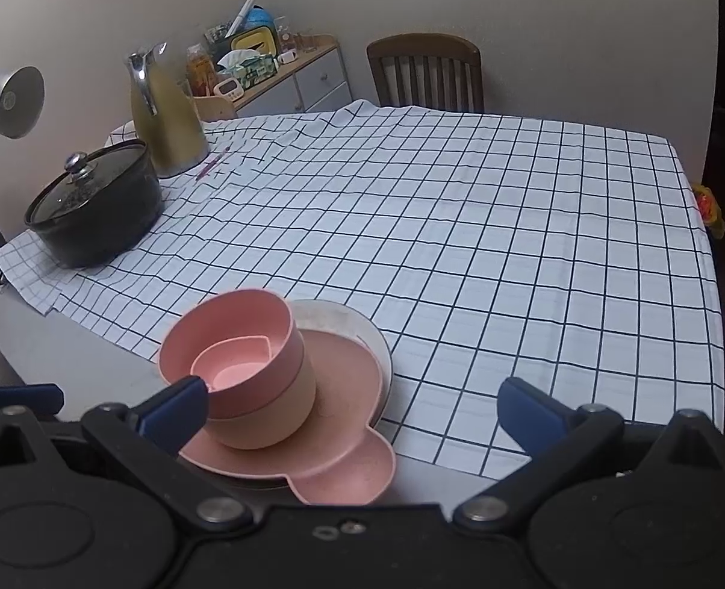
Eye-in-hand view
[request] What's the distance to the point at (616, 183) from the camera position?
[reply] 0.546 metres
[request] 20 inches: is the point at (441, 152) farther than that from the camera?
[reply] Yes
